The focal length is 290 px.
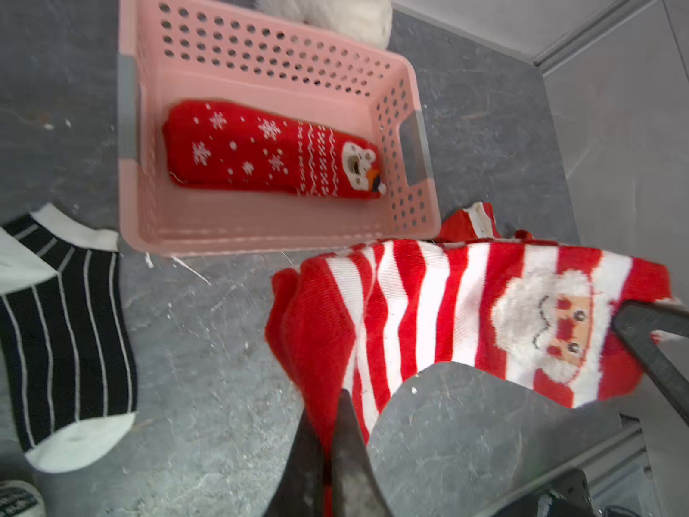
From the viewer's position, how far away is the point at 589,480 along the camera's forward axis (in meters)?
0.51

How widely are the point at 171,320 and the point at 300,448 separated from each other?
9.81 inches

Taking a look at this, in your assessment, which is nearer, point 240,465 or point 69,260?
point 69,260

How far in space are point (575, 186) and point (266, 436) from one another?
0.75m

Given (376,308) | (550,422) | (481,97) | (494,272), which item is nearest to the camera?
(376,308)

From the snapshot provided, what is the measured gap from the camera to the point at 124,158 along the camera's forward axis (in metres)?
0.20

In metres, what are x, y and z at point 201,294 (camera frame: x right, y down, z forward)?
(-0.143, 0.033, 0.281)

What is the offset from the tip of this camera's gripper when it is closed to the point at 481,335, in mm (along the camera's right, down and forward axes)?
(87, -4, 83)

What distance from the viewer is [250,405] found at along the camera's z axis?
0.941 feet

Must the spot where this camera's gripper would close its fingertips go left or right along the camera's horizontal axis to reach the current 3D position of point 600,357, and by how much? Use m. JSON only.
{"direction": "right", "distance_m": 0.138}

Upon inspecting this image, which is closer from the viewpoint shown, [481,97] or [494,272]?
[494,272]

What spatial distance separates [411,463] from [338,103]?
43.7cm

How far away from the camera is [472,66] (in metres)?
0.54

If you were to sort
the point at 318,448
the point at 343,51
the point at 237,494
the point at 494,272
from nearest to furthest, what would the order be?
1. the point at 318,448
2. the point at 494,272
3. the point at 237,494
4. the point at 343,51

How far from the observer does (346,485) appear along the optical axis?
0.06 m

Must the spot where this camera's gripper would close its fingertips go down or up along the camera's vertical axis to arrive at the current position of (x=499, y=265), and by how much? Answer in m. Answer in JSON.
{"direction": "up", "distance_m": 0.044}

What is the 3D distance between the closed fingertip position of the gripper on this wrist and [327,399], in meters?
0.02

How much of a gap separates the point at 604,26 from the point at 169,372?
0.91 m

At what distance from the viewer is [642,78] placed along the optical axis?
1.843ft

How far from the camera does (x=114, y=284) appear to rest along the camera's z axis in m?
0.25

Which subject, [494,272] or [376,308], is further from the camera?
[494,272]

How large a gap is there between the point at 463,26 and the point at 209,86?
1.694 ft

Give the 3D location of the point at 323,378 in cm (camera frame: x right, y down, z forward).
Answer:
(-0.6, 3.2, 8.4)

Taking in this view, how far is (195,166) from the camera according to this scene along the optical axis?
274 millimetres

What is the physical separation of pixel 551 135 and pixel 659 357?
2.060 ft

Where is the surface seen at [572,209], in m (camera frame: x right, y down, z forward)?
(0.498, -0.102, 0.662)

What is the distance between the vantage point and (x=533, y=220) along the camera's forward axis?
1.817 ft
